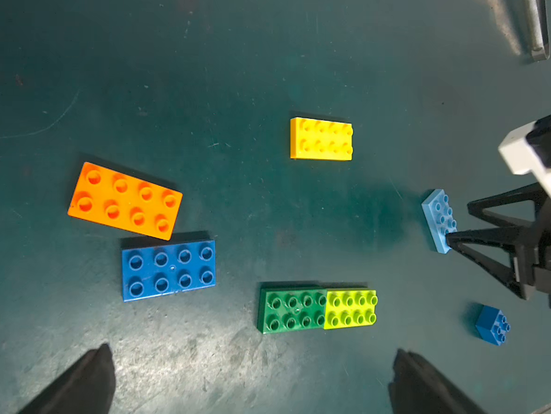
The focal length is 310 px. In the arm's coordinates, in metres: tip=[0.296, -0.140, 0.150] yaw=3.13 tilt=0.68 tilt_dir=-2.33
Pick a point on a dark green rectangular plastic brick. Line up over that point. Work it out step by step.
Dark green rectangular plastic brick: pixel (291, 310)
Going straight down, the gripper lands at: (160, 278)
Gap right in the image ≈ 0.105 m
Gap up in the image ≈ -0.037 m
Image right, in the arm's axes = (cos(yaw), sin(yaw)) = (cos(3.13), sin(3.13)) = (-1.000, 0.012)
Image up, in the arm's axes = (-sin(yaw), cos(yaw)) = (-0.012, -1.000)
Move = gap right × image right + gap up × image up = 0.105 × (-1.000, 0.012) + (-0.037) × (-0.012, -1.000) = (-0.105, 0.038) m
Goal = tip + move = (0.296, -0.140) + (-0.105, 0.038) = (0.191, -0.102) m
Distance to move = √((-0.105)² + 0.038²) = 0.112 m
Already lined up (within 0.02 m)? 0.112 ≥ 0.02, so no
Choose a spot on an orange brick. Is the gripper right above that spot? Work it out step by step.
Orange brick: pixel (116, 200)
Going straight down, the gripper lands at: (160, 278)
Gap right in the image ≈ -0.028 m
Gap up in the image ≈ 0.049 m
Image right, in the arm's axes = (cos(yaw), sin(yaw)) = (cos(3.13), sin(3.13)) = (-1.000, 0.012)
Image up, in the arm's axes = (-sin(yaw), cos(yaw)) = (-0.012, -1.000)
Move = gap right × image right + gap up × image up = -0.028 × (-1.000, 0.012) + 0.049 × (-0.012, -1.000) = (0.027, -0.049) m
Goal = tip + move = (0.296, -0.140) + (0.027, -0.049) = (0.323, -0.189) m
Distance to move = √(0.027² + (-0.049)²) = 0.056 m
Lined up (within 0.02 m)? 0.056 ≥ 0.02, so no
